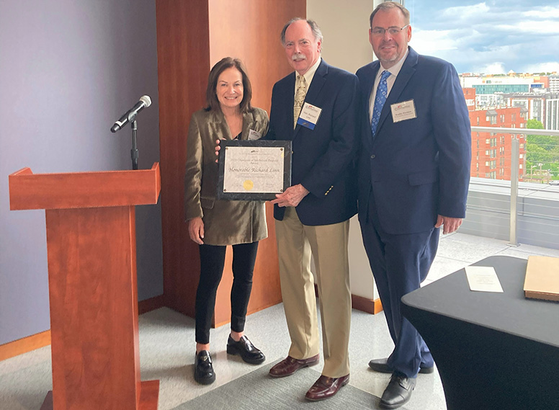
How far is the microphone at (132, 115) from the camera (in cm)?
217.6
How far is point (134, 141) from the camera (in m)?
2.17
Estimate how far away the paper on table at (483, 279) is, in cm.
163.7
